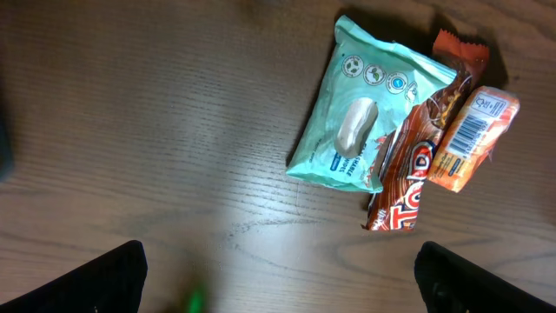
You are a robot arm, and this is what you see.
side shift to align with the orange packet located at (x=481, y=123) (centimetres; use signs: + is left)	-14.6
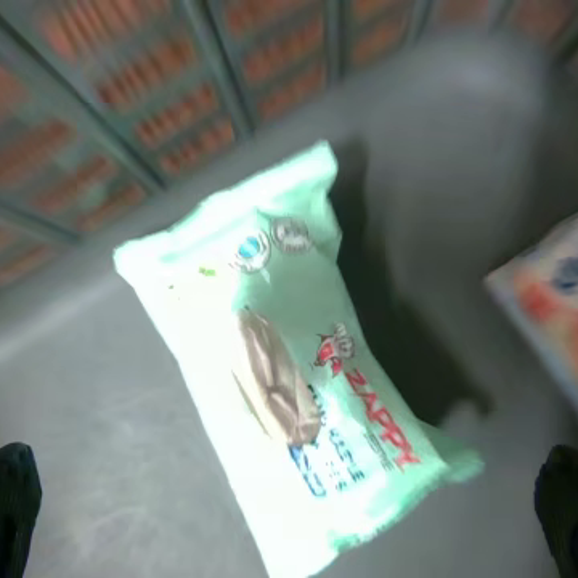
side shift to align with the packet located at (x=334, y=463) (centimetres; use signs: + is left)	-1.5
